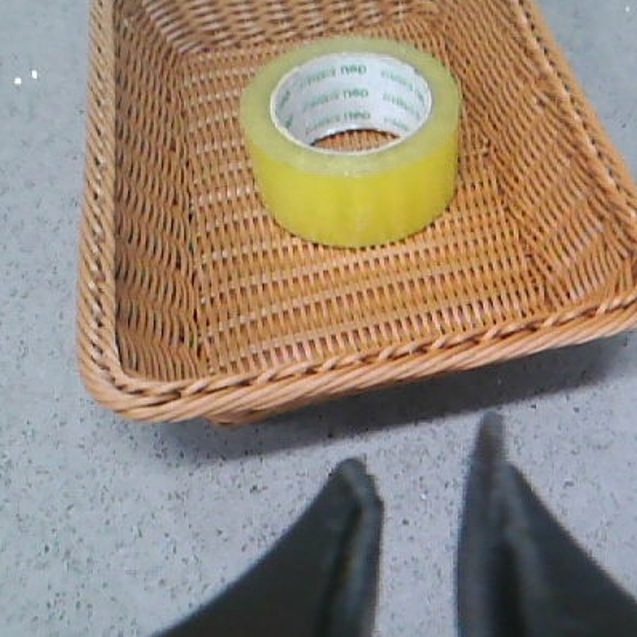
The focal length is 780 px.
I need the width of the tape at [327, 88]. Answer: About 10.2 cm
